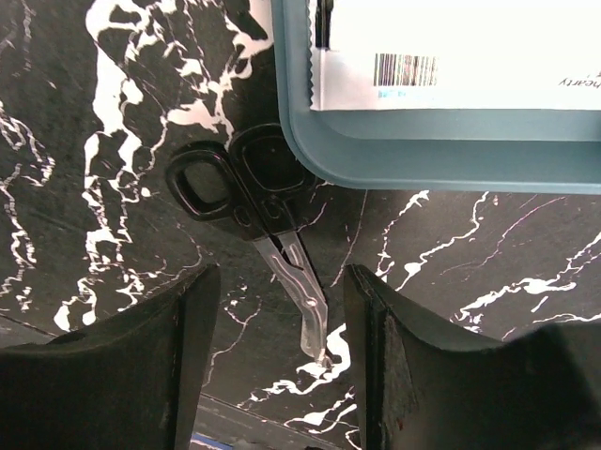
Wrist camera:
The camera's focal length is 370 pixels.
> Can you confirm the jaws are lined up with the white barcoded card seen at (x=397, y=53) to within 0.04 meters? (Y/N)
N
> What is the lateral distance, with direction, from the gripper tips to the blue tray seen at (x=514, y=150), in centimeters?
7.8 centimeters to the right
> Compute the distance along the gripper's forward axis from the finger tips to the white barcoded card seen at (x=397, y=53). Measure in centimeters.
Roughly 2.8 centimeters
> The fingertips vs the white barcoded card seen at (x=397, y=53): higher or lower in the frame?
Lower
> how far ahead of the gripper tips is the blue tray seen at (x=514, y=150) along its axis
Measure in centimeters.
Roughly 1.2 centimeters
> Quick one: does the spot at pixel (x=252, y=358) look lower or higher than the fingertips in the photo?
Lower
